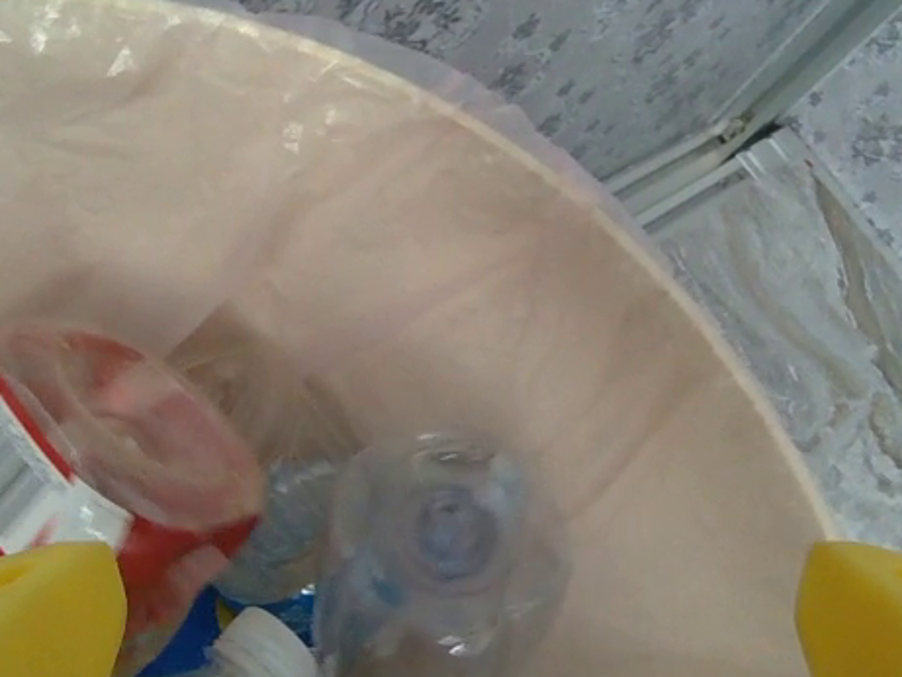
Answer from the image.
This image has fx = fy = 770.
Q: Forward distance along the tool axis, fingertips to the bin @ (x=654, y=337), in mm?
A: approximately 59 mm
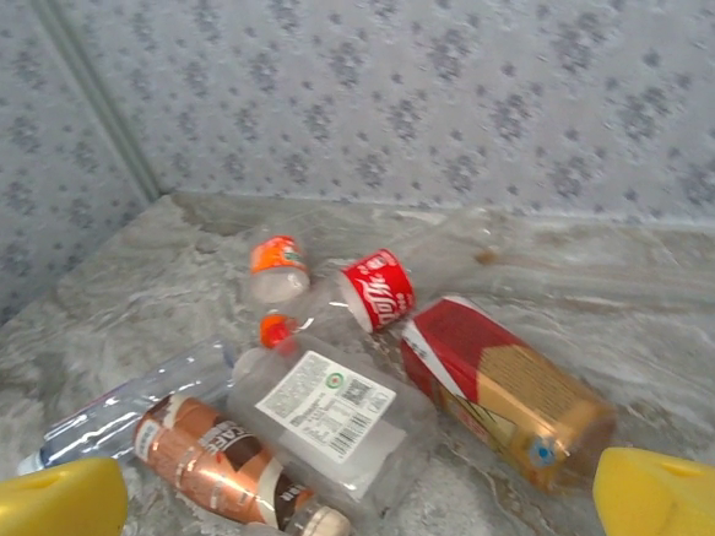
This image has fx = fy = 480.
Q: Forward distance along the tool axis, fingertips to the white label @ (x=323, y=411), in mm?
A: approximately 191 mm
